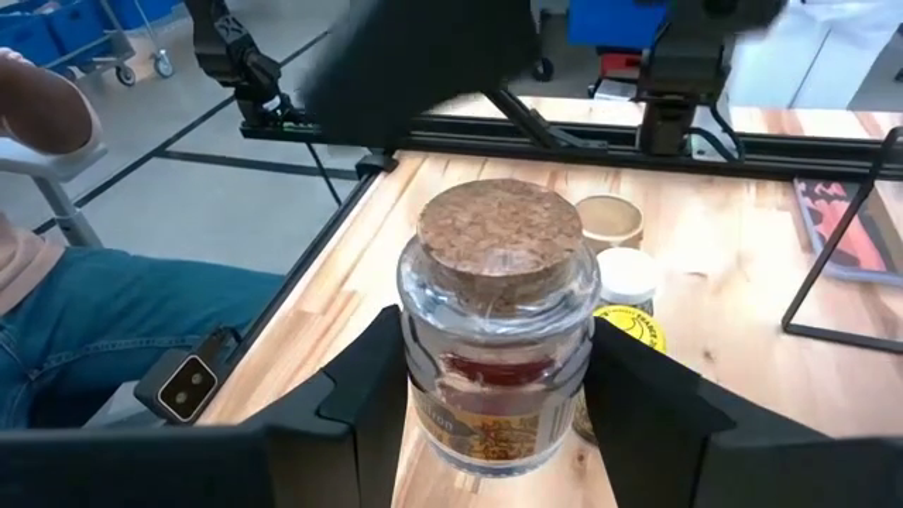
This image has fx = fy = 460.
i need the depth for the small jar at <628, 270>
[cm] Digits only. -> 31.3
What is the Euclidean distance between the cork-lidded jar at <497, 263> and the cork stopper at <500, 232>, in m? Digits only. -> 0.008
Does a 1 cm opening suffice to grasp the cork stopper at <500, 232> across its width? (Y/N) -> N.
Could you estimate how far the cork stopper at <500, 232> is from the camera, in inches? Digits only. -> 3.2
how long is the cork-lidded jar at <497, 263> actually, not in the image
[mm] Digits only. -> 65
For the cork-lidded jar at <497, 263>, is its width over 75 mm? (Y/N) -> N.
